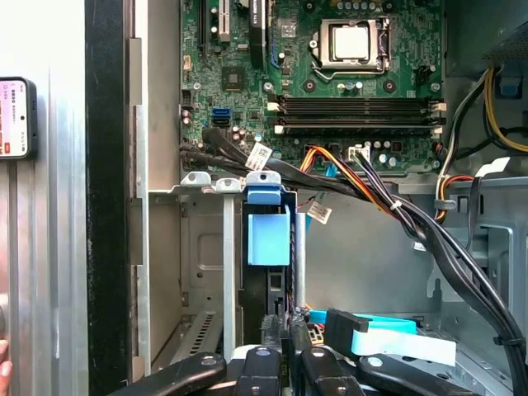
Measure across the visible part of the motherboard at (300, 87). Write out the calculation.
Actual span ≈ 24.1 cm
Opposite edges: (181, 87), (441, 87)
Span in pixels = 441 - 181 = 260 px
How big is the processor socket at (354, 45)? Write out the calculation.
Actual span ≈ 7.4 cm
Opposite edges: (310, 46), (389, 45)
Span in pixels = sqrt((389 - 310)^2 + (46 - 45)^2) = 79 px
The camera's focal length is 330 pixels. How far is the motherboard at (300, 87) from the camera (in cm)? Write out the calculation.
Distance from the camera = focal length * actual span / span in pixels = 330 * 24.1 / 260 = 30.6 cm
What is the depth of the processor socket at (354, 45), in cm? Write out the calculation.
Distance from the camera = focal length * actual span / span in pixels = 330 * 7.4 / 79 = 30.9 cm
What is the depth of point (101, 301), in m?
0.147
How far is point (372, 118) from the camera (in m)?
0.298
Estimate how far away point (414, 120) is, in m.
0.294
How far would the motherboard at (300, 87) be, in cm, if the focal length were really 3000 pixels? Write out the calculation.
Distance from the camera = focal length * actual span / span in pixels = 3000 * 24.1 / 260 = 278.1 cm
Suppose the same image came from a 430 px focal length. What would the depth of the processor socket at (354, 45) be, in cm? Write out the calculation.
Distance from the camera = focal length * actual span / span in pixels = 430 * 7.4 / 79 = 40.3 cm
